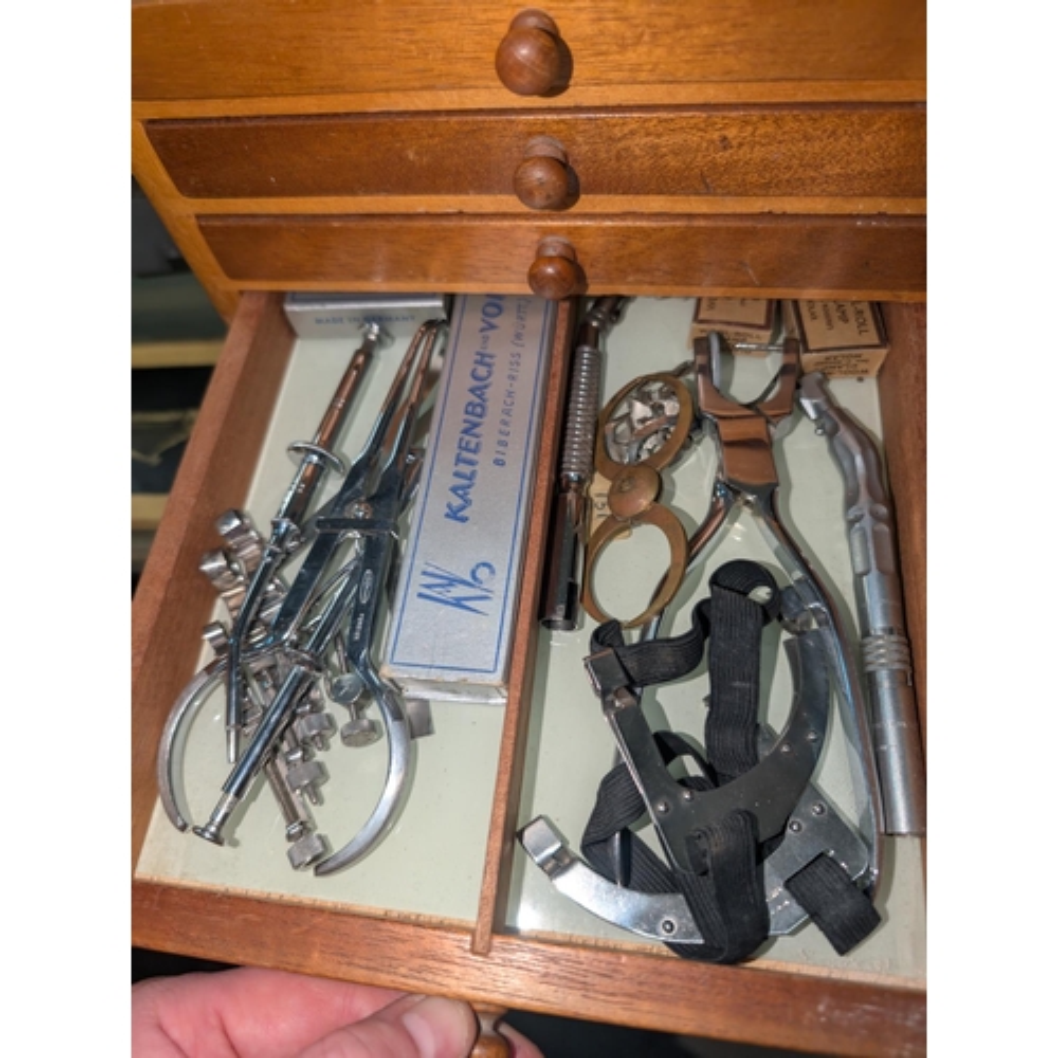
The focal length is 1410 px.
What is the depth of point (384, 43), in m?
0.384
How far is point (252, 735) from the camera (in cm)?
42.0
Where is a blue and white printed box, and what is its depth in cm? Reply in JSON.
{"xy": [475, 502], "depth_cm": 43.6}
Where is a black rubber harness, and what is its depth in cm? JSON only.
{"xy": [722, 781], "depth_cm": 40.5}
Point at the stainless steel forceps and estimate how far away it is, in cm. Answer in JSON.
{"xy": [341, 608], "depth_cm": 43.2}
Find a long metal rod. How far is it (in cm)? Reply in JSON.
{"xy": [877, 606], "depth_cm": 41.7}
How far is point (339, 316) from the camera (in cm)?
49.3
